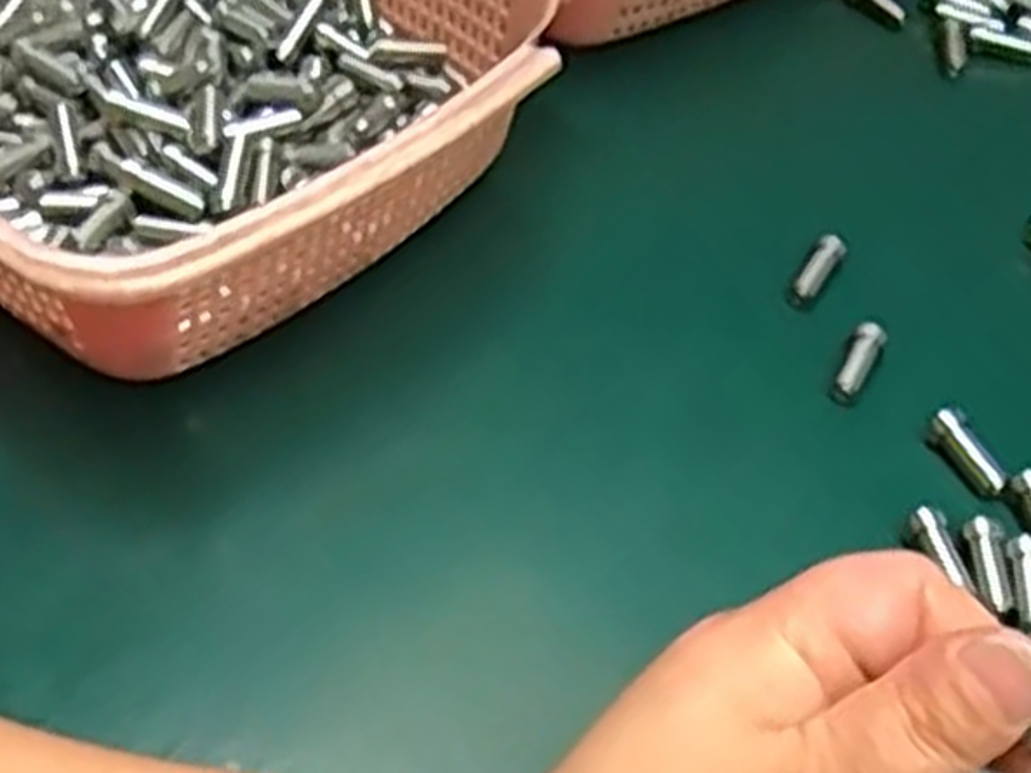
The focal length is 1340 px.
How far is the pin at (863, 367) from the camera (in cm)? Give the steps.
Edge pixels: (875, 322), (843, 404)
Actual size ≈ 2.7 cm
Size in the image = √((875 − 843)² + (404 − 322)²) = 88 px
Depth = focal length × actual size ÷ size in the image = 1340 × 2.7 ÷ 88 = 41.1 cm
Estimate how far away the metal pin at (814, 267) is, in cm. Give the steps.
Edge pixels: (839, 236), (796, 306)
Actual size ≈ 2.7 cm
Size in the image = √((839 − 796)² + (306 − 236)²) = 82 px
Depth = focal length × actual size ÷ size in the image = 1340 × 2.7 ÷ 82 = 44.1 cm
